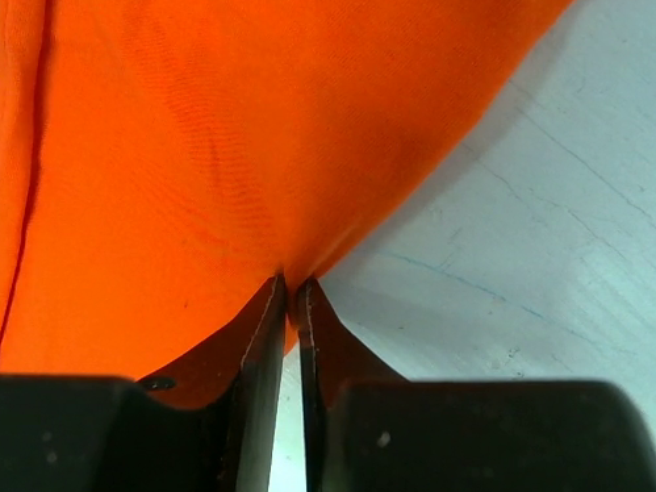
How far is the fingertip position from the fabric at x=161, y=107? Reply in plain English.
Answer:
Estimated at 64 mm.
